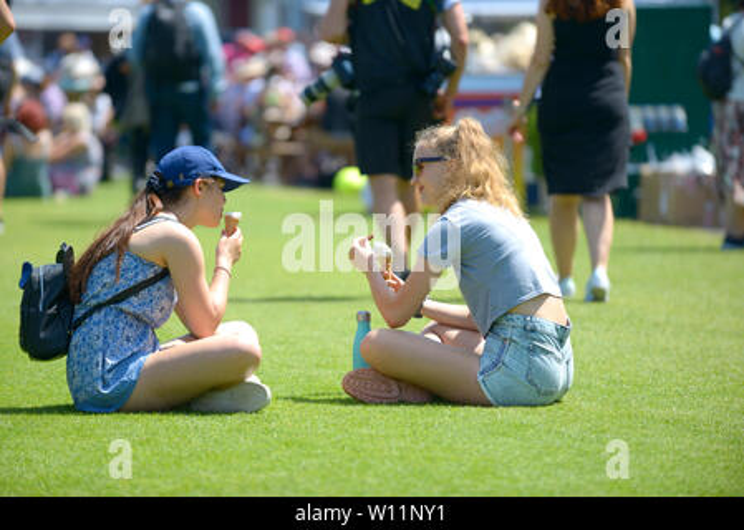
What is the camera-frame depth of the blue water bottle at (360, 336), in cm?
1053.9
